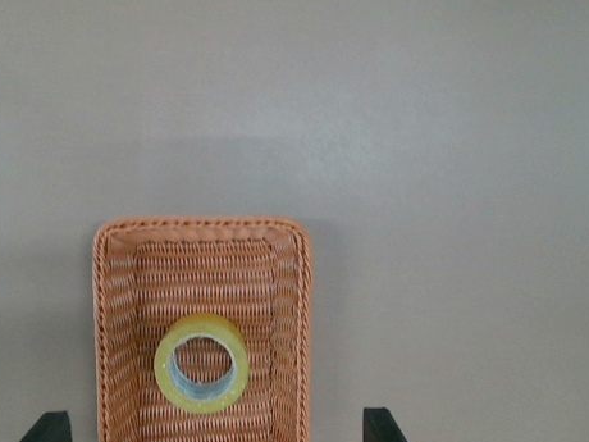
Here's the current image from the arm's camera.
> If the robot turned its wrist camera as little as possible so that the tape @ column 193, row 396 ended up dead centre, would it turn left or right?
Left
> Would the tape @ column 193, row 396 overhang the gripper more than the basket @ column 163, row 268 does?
No
